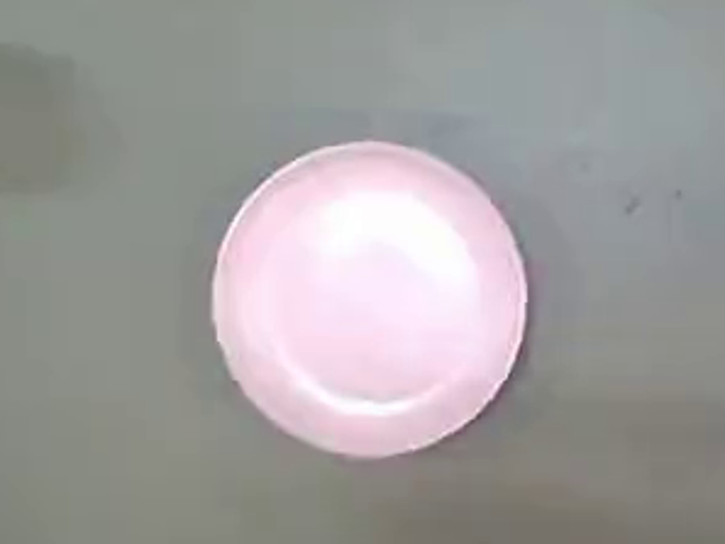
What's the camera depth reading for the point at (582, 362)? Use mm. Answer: 609 millimeters.
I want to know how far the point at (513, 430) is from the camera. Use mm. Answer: 620 millimeters.
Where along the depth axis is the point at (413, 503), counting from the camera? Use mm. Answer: 636 millimeters.
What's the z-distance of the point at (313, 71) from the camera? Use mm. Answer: 638 millimeters.
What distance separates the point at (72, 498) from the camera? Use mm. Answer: 685 millimeters.
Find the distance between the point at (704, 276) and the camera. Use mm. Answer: 590 millimeters.
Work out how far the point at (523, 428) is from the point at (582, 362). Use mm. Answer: 59 millimeters.
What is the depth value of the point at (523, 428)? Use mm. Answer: 619 millimeters.
